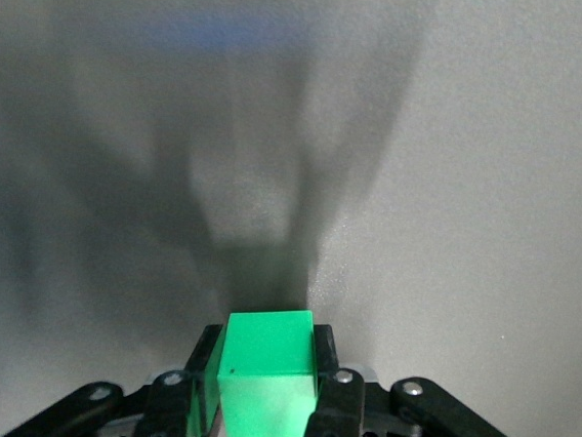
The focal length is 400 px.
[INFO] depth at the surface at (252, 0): 12.9 cm
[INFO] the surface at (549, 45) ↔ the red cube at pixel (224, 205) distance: not in frame
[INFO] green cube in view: yes
